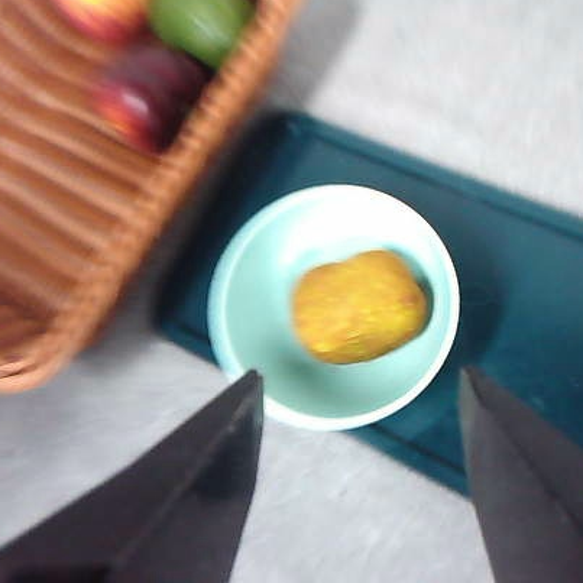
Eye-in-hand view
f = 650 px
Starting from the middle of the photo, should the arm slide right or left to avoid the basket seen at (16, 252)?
right

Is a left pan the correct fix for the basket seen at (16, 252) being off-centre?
yes

